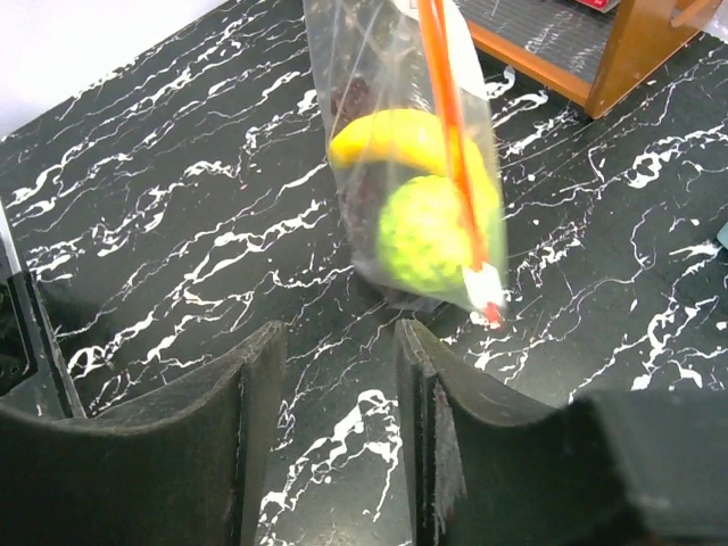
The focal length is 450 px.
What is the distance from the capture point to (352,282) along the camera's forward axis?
39.5cm

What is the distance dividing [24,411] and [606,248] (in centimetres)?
52.3

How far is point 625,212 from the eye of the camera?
380 mm

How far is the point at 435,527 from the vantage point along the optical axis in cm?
9.2

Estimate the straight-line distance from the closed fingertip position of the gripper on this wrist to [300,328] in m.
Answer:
0.24

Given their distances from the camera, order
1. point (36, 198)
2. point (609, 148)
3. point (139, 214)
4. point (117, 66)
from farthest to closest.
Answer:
point (117, 66) > point (36, 198) > point (139, 214) > point (609, 148)

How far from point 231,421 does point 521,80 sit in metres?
0.48

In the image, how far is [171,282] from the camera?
0.43 m

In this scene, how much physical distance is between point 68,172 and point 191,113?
0.527ft

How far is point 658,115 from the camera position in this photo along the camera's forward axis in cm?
41.8

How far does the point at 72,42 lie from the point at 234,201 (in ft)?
1.14

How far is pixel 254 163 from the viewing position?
478 mm

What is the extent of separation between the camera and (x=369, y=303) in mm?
384

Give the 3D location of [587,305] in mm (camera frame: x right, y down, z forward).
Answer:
(175, 22, 351)

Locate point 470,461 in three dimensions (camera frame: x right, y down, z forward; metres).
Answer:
(0.015, 0.025, 0.062)

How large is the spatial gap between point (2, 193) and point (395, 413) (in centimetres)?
53.4

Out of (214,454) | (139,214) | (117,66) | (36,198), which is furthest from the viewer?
(117,66)

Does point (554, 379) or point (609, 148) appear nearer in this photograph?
point (554, 379)

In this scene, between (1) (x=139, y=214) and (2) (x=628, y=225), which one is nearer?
(2) (x=628, y=225)

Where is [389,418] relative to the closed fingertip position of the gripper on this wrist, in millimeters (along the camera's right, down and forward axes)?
(27, 90, 190)

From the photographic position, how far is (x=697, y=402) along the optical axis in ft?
0.11

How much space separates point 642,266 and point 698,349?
0.240 feet

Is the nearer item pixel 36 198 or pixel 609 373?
pixel 609 373

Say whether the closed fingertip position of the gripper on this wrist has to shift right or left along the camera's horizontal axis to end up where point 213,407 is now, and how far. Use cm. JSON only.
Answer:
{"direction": "left", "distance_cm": 2.0}

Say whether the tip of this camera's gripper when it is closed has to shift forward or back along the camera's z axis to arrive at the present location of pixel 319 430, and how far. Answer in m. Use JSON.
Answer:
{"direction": "forward", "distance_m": 0.195}

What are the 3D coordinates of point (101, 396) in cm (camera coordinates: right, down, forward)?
(-23.0, 10.4, 38.8)

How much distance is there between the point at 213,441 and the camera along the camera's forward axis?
0.273ft
